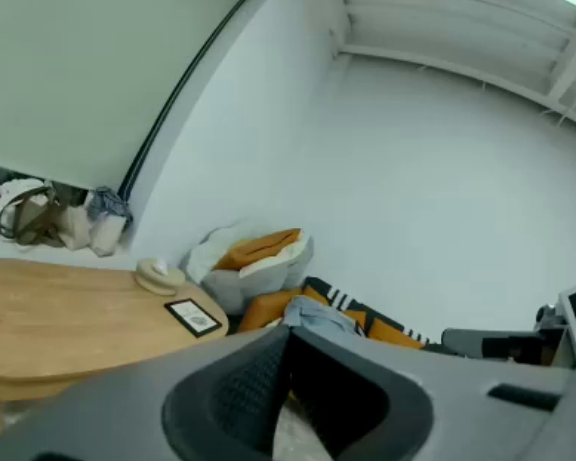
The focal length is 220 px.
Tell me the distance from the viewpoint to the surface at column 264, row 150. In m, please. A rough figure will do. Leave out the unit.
1.66
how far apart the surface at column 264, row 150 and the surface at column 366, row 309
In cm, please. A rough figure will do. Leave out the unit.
140
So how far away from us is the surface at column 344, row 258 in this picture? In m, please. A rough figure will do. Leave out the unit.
1.66
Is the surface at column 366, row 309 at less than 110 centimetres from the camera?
no
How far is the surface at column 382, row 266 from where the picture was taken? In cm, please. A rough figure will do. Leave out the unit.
155
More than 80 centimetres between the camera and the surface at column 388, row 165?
yes
